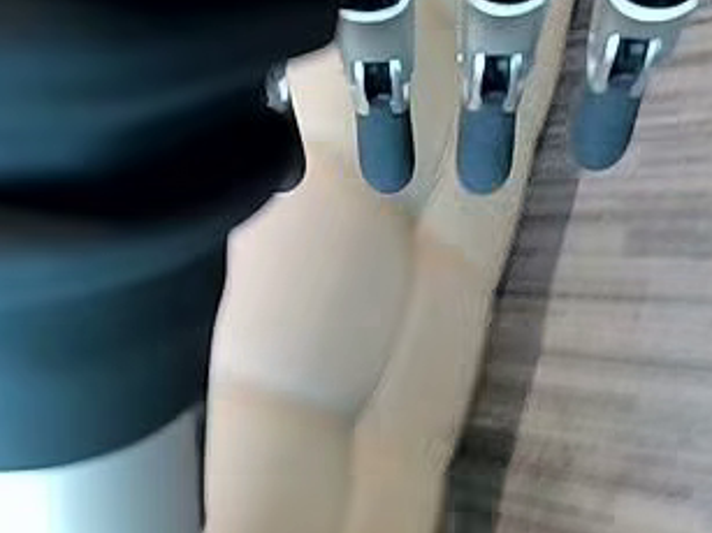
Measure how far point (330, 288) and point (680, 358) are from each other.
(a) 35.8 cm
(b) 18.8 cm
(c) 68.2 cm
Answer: a
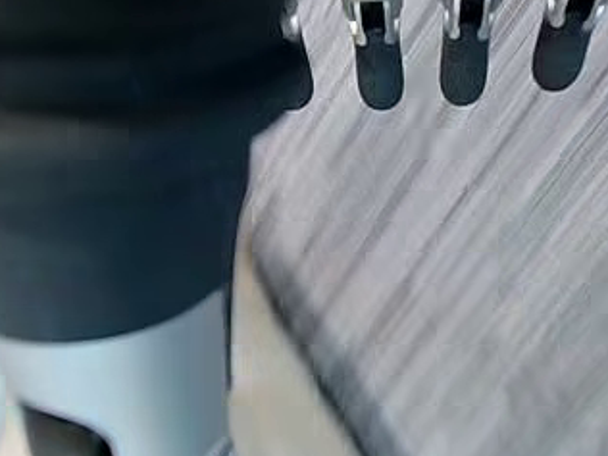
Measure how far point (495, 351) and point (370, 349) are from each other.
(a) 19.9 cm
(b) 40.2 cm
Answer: a
